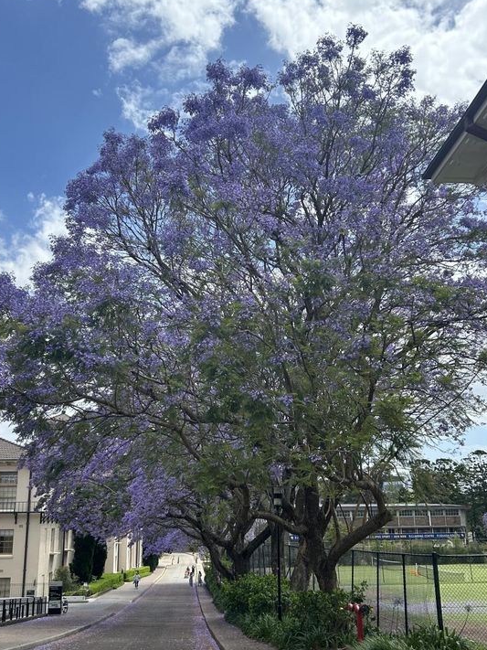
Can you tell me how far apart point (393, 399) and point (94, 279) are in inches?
223

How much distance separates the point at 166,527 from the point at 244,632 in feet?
44.6

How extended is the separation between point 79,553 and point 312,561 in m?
43.6

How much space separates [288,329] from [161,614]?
2505cm

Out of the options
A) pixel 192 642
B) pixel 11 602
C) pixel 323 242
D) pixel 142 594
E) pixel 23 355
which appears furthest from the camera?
pixel 142 594

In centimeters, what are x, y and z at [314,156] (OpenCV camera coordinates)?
(141, -332, 1326)

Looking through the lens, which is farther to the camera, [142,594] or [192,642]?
[142,594]

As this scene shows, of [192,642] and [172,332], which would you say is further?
[192,642]

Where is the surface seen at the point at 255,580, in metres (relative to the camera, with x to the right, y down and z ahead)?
(0.41, 8.78, 22.78)

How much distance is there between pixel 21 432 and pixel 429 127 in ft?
34.2

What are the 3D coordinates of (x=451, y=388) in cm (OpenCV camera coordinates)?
(365, 112, 1169)

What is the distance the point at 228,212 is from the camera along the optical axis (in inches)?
513

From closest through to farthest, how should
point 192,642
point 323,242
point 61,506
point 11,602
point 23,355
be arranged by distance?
point 23,355, point 323,242, point 192,642, point 61,506, point 11,602

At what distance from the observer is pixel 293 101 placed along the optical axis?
1475 cm

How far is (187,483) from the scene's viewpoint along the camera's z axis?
16.0 metres

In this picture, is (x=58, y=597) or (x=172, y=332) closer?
(x=172, y=332)

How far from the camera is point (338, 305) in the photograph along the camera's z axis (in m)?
11.6

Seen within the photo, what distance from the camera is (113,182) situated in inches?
572

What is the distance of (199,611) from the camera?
34008mm

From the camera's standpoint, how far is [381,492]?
38.8 ft

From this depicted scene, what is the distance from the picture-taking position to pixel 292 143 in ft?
43.2

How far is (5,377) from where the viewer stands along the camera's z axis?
409 inches

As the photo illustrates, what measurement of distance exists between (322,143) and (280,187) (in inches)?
51.4
